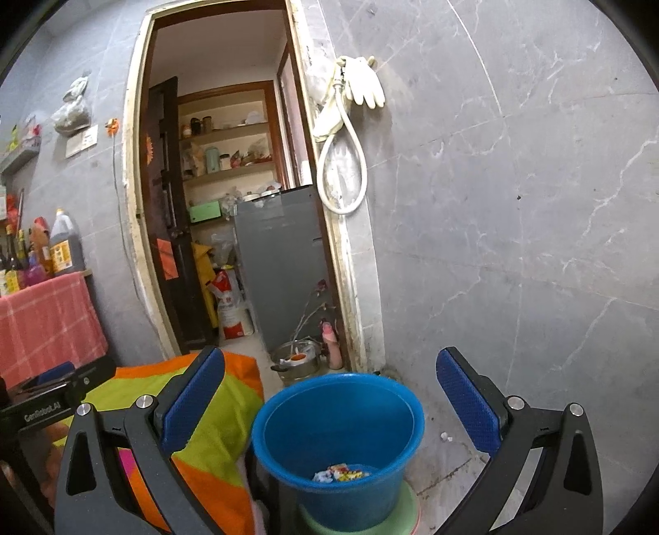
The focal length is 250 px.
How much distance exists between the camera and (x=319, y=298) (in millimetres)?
1263

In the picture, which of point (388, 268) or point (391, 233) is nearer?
point (391, 233)

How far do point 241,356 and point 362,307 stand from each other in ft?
1.902

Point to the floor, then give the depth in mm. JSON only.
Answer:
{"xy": [449, 465], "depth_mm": 505}

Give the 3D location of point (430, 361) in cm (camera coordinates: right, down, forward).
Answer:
(32.4, 27.3, 71.4)

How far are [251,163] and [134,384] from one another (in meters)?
1.936

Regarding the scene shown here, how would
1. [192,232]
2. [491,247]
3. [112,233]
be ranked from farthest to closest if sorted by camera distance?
[192,232] → [112,233] → [491,247]

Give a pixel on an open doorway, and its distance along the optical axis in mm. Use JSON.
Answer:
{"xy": [223, 185], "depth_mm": 1890}

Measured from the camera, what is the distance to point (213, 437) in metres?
0.240

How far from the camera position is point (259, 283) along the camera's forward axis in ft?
3.903

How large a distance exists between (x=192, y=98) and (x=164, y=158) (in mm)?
768

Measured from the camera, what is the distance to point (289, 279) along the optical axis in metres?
1.235

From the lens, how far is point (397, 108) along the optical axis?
1.857 ft

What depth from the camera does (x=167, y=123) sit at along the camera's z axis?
124.6cm

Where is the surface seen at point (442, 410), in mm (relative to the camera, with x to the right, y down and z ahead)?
(375, 440, 675)

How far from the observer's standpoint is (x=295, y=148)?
173.8 cm

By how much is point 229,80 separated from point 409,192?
207.4cm

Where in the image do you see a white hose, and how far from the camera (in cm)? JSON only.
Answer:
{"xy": [363, 173], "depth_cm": 76.3}

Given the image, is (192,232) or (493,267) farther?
(192,232)

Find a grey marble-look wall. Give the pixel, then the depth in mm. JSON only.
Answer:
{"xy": [515, 198], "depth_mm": 342}

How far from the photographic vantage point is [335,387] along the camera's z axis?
458 mm
